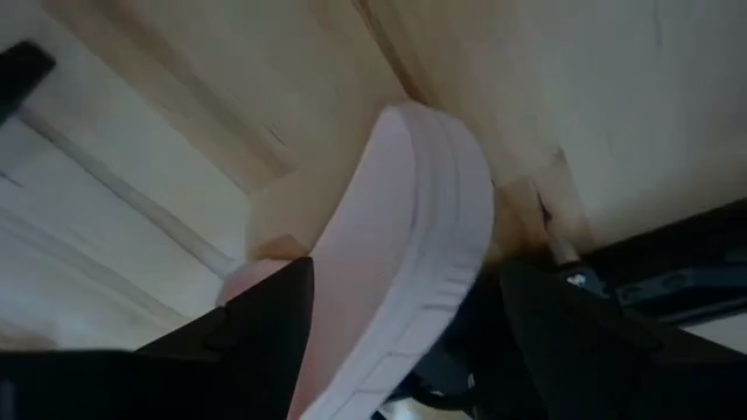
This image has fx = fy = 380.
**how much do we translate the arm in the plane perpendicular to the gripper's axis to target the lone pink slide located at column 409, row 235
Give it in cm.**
left by 0.1, up by 1.6

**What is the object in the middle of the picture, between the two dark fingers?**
It looks like a pale pink slide sandal with a thick sole.

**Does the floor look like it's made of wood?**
Yes, it looks like wood.

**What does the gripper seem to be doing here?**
Picking up or handling a slide

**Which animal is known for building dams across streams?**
Beavers are known for building dams across streams.

